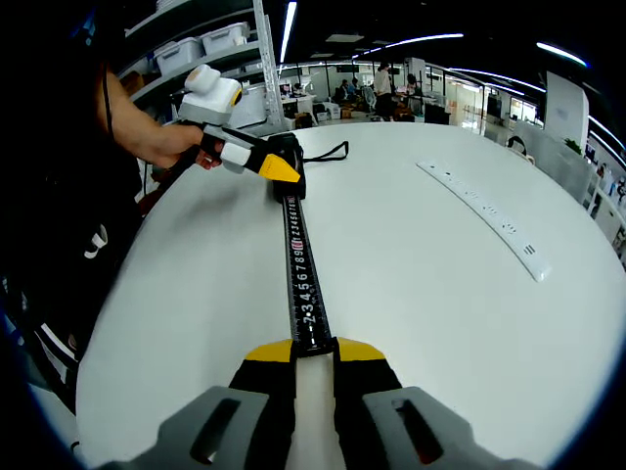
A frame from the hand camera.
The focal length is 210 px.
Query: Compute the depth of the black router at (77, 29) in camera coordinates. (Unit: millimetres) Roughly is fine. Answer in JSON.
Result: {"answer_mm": null}
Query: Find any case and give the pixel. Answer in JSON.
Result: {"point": [296, 188]}
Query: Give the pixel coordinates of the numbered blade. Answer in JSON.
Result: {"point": [301, 280]}
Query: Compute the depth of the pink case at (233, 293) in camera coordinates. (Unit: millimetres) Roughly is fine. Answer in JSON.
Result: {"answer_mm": null}
